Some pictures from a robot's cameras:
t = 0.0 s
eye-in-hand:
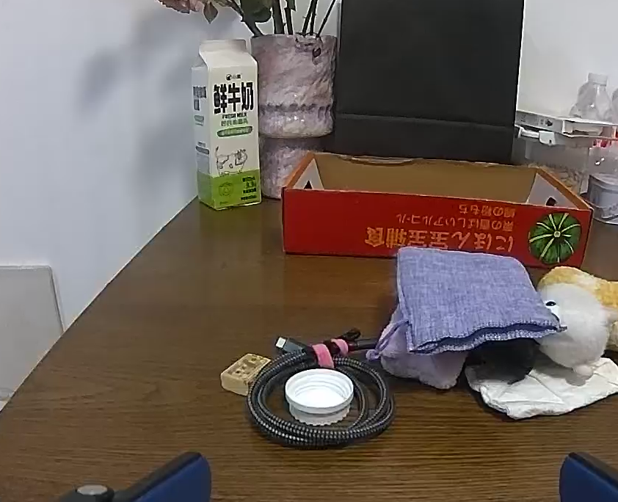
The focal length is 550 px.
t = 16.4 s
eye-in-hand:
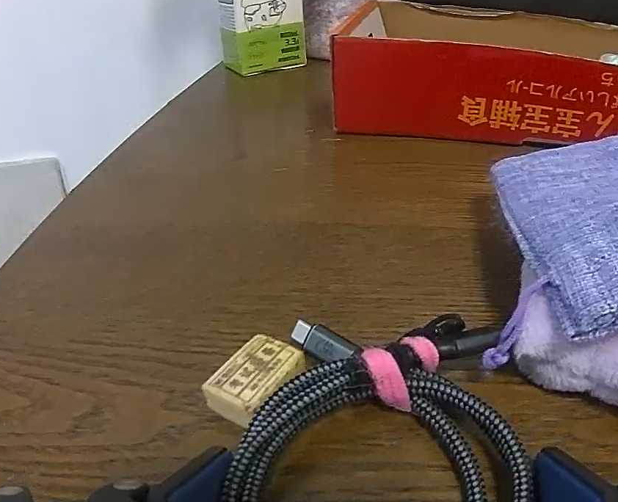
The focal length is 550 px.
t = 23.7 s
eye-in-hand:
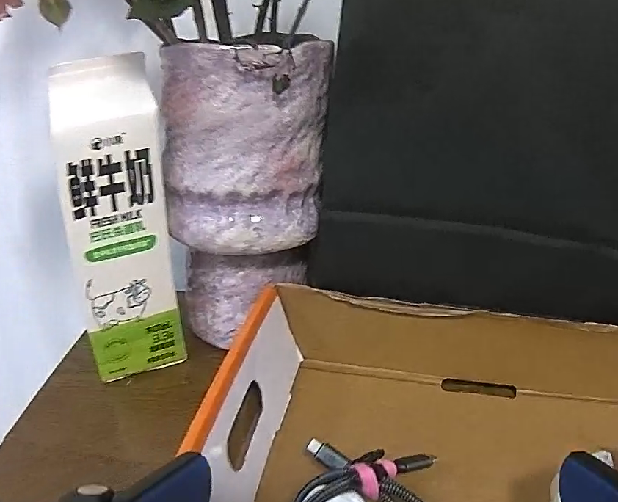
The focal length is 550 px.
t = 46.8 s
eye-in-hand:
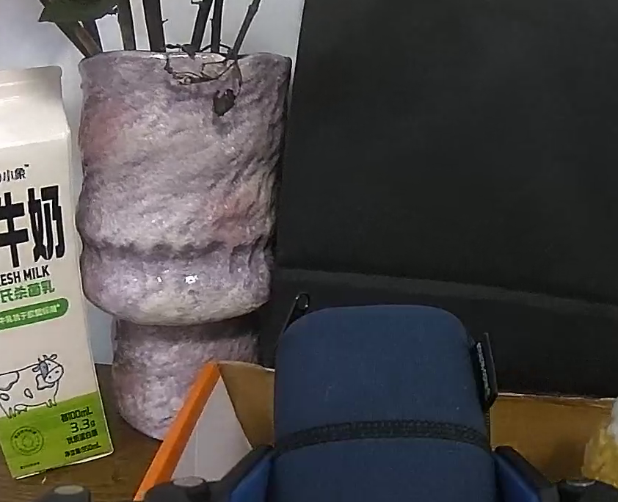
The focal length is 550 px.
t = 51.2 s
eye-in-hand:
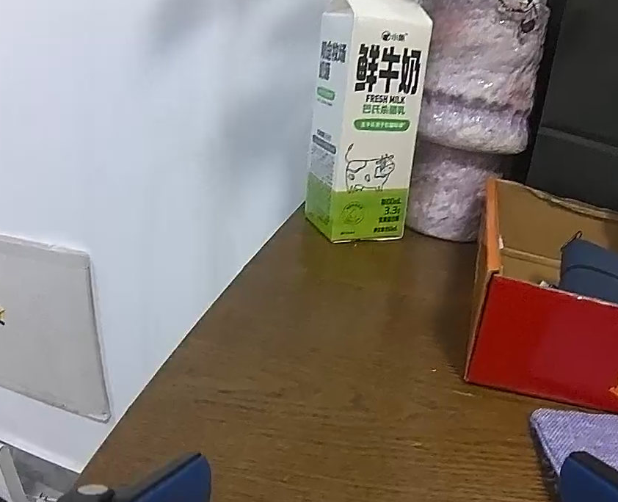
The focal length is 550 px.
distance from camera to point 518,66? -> 17.2 inches
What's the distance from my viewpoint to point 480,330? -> 11.2 inches
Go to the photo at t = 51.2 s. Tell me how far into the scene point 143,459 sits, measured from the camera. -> 9.2 inches
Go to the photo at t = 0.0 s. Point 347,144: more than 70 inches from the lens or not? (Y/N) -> N
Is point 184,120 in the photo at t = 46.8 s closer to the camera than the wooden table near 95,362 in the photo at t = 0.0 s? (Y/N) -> Y
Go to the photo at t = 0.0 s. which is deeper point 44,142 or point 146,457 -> Point 44,142
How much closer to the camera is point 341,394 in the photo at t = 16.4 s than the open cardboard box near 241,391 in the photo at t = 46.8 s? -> 6.0 inches
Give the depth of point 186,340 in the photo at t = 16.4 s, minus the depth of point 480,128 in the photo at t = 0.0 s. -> -20.5 inches
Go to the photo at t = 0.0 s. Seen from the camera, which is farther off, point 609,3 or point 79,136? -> Point 79,136
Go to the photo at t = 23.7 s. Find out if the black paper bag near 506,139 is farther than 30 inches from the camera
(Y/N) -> N
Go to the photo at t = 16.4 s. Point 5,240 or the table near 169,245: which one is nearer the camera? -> The table near 169,245
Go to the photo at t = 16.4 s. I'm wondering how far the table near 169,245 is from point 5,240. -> 33.8 inches
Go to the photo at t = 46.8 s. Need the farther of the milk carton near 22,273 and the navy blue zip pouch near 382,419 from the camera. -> The milk carton
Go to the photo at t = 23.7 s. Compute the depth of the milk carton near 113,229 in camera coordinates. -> 14.1 inches
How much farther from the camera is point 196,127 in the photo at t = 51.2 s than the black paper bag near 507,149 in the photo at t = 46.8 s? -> 15.7 inches
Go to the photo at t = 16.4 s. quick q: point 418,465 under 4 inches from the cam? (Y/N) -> N
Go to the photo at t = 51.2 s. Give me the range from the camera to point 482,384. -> 11.8 inches
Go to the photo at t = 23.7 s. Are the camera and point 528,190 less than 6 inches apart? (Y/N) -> N
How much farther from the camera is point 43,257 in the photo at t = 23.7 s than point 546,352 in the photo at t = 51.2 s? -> 11.9 inches
